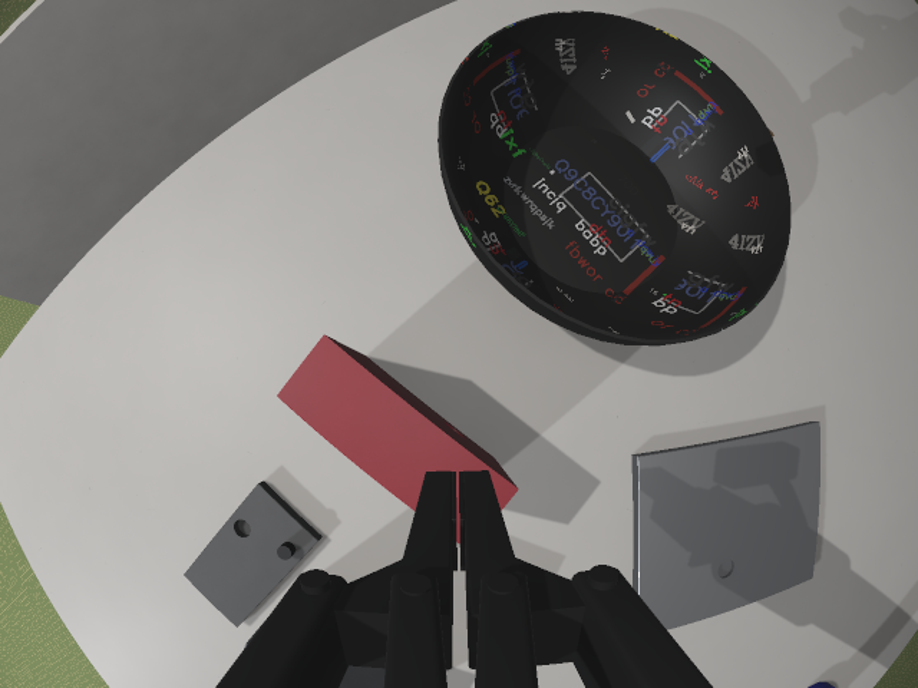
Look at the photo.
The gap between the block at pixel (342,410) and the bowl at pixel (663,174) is 0.08 meters.
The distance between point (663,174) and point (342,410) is 0.31 meters.
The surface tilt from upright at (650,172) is 89 degrees.
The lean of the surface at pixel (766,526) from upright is 90 degrees.
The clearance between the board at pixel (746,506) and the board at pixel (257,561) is 0.23 meters.
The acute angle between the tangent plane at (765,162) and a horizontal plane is 86 degrees.
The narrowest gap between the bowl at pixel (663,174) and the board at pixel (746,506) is 0.09 meters.
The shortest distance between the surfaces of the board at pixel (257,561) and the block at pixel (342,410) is 0.08 meters.
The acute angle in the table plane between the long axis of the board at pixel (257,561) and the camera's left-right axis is 48 degrees.
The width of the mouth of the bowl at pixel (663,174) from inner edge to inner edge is 0.23 meters.
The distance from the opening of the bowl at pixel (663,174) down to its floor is 0.09 meters.
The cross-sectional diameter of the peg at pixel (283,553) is 0.01 meters.
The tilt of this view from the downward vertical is 7 degrees.
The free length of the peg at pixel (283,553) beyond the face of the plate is 0.01 meters.
